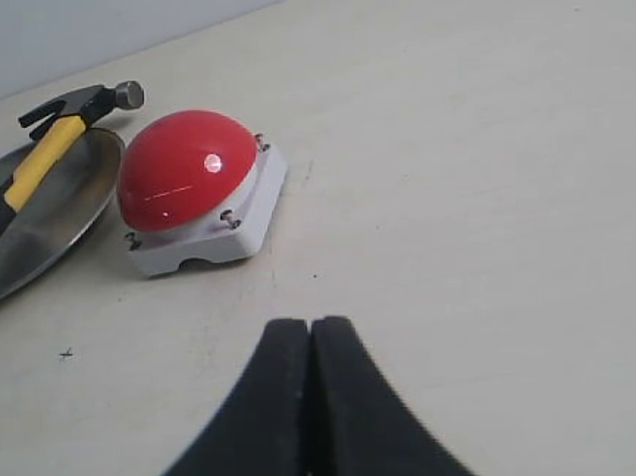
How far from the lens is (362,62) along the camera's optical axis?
53.9 cm

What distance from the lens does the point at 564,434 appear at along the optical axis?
27.8cm

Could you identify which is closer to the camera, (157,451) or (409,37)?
(157,451)

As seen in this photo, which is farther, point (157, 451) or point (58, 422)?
point (58, 422)

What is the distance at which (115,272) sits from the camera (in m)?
0.473

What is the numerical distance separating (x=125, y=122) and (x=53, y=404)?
0.302m

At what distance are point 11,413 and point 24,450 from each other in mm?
34

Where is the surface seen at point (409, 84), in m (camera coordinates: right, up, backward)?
(0.062, 0.105, -0.490)

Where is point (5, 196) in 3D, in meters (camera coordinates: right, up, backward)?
(-0.221, 0.030, -0.510)

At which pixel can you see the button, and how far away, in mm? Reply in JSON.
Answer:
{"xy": [182, 171], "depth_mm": 406}

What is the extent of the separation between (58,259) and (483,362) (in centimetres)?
31.1

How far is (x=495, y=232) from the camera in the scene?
361mm

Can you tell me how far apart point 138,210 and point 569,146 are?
241 millimetres

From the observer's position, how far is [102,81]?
733 mm

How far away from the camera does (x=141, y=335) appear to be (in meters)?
0.418

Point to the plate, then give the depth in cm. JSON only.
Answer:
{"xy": [55, 234], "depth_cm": 54.7}

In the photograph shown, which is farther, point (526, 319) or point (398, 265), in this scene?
point (398, 265)

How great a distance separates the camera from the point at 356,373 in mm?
98

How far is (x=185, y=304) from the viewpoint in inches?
16.56
